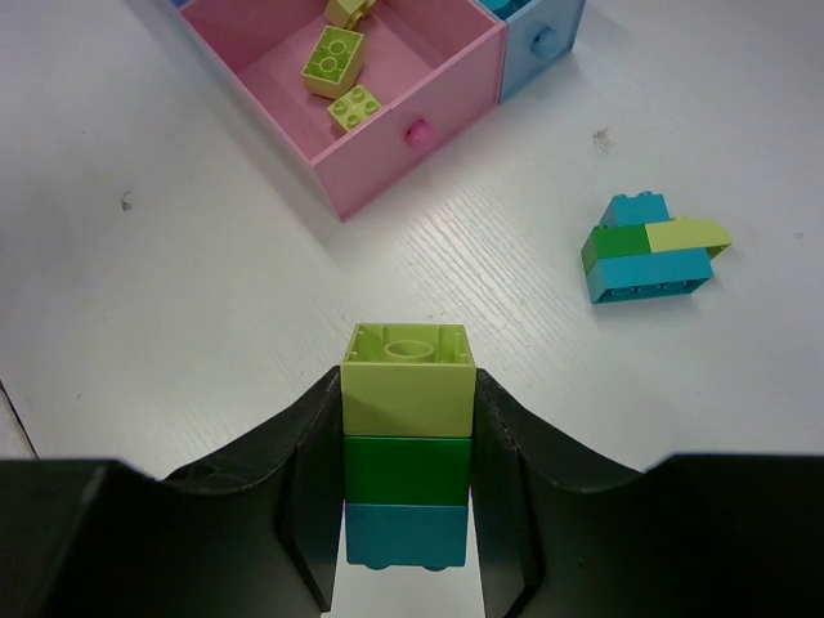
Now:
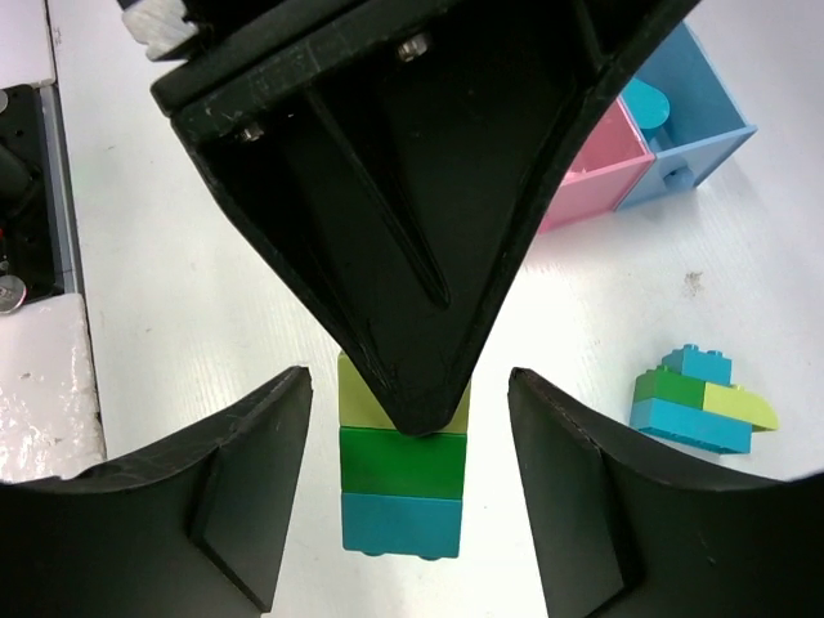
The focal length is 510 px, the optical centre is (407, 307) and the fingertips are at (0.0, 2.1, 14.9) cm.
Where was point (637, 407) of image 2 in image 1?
[591, 277]
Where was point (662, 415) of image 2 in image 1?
[615, 272]
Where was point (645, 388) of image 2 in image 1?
[590, 255]
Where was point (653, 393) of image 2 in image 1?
[598, 255]
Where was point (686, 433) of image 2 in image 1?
[646, 281]
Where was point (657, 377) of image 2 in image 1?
[596, 239]
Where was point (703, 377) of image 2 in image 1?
[641, 221]
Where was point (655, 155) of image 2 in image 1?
[506, 21]
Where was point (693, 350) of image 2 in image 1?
[621, 199]
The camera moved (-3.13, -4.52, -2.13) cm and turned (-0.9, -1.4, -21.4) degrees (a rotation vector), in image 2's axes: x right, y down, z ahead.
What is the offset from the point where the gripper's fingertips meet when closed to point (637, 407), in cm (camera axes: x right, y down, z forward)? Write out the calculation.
Same point in image 1: (591, 277)
Lens distortion: small
With the camera's turn undone = (591, 277) rotated by (0.9, 1.4, 21.4) degrees = (605, 341)
Shift in y = 341 - 407 = -66 px
Pixels from centre = 341 - 307 = 34 px
Depth = (focal length * move down - pixels from centre * move ahead) / shift = (510 * (-4.52) - 34 * (-2.13)) / (-66) = (-2305.2 - (-72.42)) / (-66) = -2232.78 / (-66) = 33.8 cm
Right of the camera ≈ 15.5 cm
Down from the camera ≈ 6.7 cm
From the fingertips = (right, down, depth) - fingertips = (15.5, 6.7, 33.8) - (0.0, 2.1, 14.9) = (15.5, 4.6, 18.9) cm
Would closing now pinch that exact spot? no
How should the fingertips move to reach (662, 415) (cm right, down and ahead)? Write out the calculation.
Same point in image 1: (615, 272)
Lens distortion: small
With the camera's turn undone = (615, 272) rotated by (0.9, 1.4, 21.4) degrees = (629, 345)
Shift in y = 345 - 415 = -70 px
Pixels from centre = 345 - 307 = 38 px
Depth = (focal length * move down - pixels from centre * move ahead) / shift = (510 * (-4.52) - 38 * (-2.13)) / (-70) = (-2305.2 - (-80.94)) / (-70) = -2224.26 / (-70) = 31.8 cm
Right of the camera ≈ 16.0 cm
Down from the camera ≈ 6.9 cm
From the fingertips = (right, down, depth) - fingertips = (16.0, 6.9, 31.8) - (0.0, 2.1, 14.9) = (16.0, 4.8, 16.9) cm
Would closing now pinch that exact spot? no
